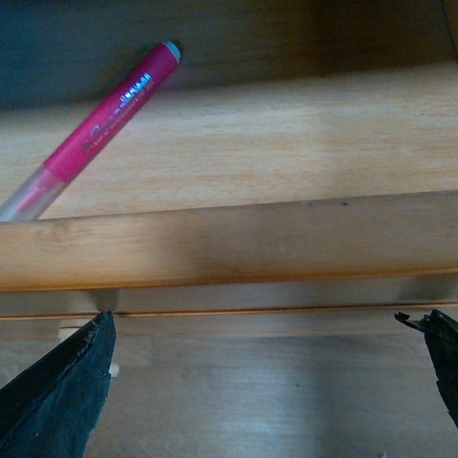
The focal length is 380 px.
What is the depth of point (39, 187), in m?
0.19
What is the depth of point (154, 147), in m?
0.20
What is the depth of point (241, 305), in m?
0.10
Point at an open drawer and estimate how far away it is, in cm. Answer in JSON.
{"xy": [212, 249], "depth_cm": 7.2}
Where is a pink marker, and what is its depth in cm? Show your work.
Pixel: (93, 133)
Edges: (80, 125), (103, 147)
Size in pixels = sqrt((103 - 80)^2 + (147 - 125)^2) = 32 px
Physical size: about 1.6 cm
Distance from the camera = focal length * physical size / size in pixels = 380 * 1.6 / 32 = 19.0 cm
